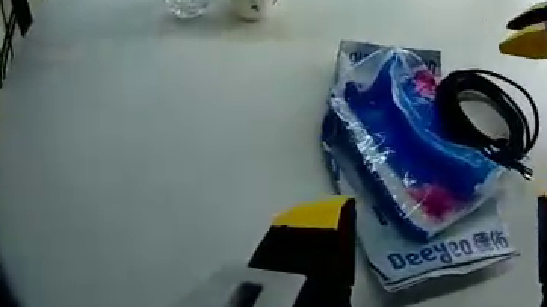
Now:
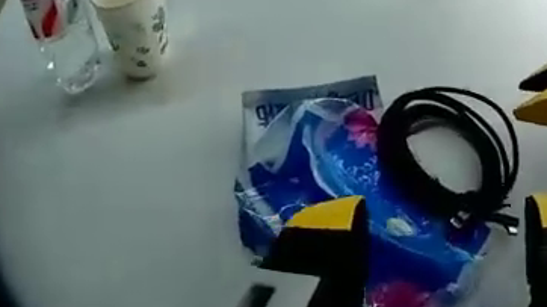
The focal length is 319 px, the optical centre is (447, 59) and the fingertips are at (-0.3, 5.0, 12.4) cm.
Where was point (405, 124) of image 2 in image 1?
[455, 92]
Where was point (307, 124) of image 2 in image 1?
[394, 62]
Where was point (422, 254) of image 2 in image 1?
[460, 159]
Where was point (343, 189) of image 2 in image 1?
[411, 111]
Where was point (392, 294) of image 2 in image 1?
[431, 193]
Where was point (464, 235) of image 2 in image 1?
[492, 159]
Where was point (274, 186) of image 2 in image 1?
[357, 103]
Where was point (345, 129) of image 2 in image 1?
[413, 82]
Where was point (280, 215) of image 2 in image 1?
[360, 124]
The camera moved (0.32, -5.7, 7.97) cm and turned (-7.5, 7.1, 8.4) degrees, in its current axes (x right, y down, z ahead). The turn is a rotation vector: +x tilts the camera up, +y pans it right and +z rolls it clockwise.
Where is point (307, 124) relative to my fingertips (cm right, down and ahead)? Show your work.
Match in image 1: (394, 62)
Lens distortion: too large to triangulate
Estimated depth ≈ 15.9 cm
Right of the camera ≈ -7.6 cm
Down from the camera ≈ 3.5 cm
From the fingertips = (right, down, depth) - fingertips = (-7.6, 3.5, 15.9) - (-0.3, 5.0, 12.4) = (-7.3, -1.5, 3.5) cm
Between the fingers? no
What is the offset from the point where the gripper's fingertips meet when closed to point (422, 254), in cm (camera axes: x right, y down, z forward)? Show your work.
Match in image 1: (460, 159)
Lens distortion: too large to triangulate
Estimated depth ≈ 13.8 cm
Right of the camera ≈ -1.3 cm
Down from the camera ≈ 9.8 cm
From the fingertips = (right, down, depth) - fingertips = (-1.3, 9.8, 13.8) - (-0.3, 5.0, 12.4) = (-1.0, 4.8, 1.4) cm
Between the fingers? no
